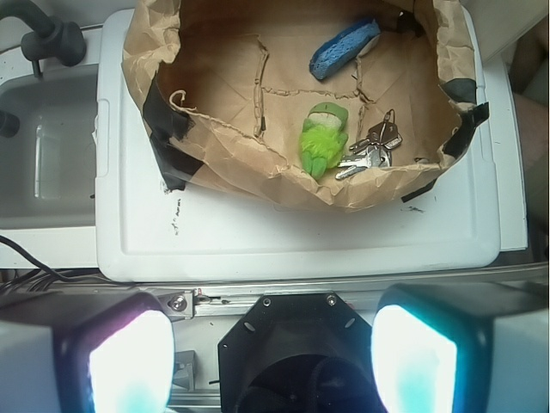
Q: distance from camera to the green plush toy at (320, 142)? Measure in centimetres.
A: 25.7
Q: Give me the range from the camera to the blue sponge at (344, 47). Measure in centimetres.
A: 26.4
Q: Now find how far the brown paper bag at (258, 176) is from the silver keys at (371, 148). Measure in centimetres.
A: 16.4
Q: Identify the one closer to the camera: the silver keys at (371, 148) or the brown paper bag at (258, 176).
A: brown paper bag
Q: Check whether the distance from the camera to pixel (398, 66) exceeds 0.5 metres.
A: nope
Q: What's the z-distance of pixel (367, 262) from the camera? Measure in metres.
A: 0.276
